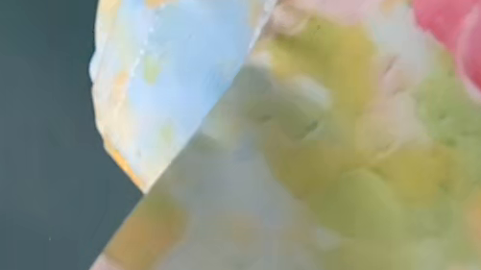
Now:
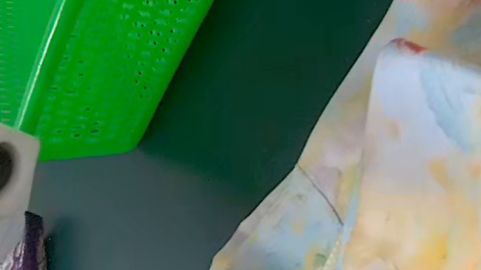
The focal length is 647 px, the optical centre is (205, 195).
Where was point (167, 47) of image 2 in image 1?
out of view
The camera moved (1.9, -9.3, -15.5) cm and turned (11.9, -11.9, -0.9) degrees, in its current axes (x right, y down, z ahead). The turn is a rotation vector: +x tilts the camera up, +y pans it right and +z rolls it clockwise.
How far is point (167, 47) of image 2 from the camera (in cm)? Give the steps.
In image 1: out of view, so can't triangulate
Estimated depth ≈ 38.4 cm
